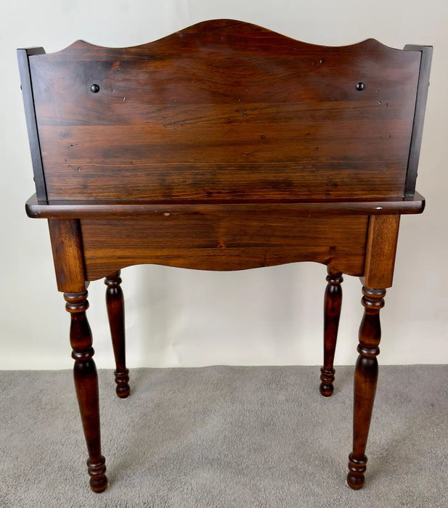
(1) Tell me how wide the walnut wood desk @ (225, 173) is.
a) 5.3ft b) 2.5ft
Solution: b
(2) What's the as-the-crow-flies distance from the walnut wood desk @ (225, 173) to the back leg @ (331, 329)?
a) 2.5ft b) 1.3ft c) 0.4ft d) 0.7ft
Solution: a
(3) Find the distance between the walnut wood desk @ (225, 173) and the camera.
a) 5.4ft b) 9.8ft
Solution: a
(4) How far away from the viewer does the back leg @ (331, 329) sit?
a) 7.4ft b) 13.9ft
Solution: a
